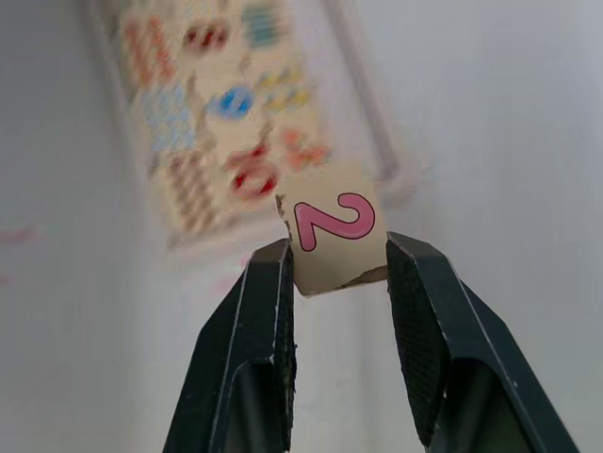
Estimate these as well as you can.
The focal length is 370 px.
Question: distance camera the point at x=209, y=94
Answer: 0.177 m

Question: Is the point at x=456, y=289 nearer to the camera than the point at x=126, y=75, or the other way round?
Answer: The point at x=456, y=289

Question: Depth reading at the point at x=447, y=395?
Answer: 0.062 m

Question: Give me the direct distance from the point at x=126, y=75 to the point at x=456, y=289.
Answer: 0.178 m

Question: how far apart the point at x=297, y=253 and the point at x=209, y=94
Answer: 0.115 m

